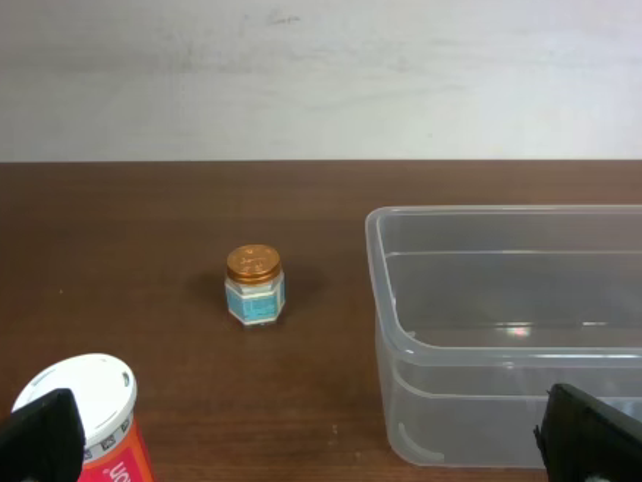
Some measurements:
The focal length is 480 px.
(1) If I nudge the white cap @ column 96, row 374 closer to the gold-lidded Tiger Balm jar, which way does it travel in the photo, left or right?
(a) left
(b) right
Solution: b
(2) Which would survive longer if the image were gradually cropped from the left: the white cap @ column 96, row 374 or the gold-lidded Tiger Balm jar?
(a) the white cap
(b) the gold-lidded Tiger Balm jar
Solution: b
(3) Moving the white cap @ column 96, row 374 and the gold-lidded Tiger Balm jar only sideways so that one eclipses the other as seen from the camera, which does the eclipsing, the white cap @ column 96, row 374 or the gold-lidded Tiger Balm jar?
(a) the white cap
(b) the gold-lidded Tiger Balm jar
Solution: a
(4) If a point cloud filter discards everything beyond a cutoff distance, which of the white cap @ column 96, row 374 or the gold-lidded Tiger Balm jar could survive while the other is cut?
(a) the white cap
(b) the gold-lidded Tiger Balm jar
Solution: a
